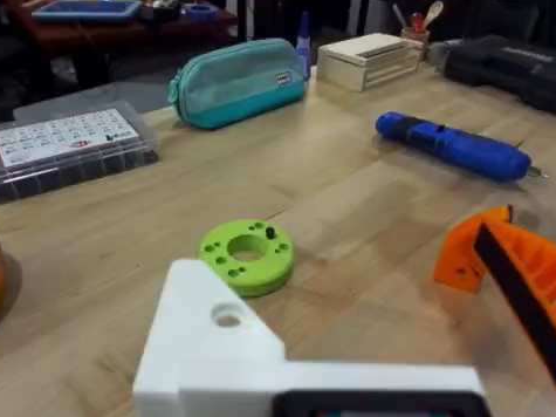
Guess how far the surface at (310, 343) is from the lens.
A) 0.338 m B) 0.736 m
A

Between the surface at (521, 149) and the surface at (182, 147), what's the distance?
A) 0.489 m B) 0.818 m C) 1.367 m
A

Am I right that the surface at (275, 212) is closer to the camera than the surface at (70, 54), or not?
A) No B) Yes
B

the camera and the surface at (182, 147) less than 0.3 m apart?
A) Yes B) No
B

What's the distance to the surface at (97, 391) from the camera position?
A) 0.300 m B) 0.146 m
A

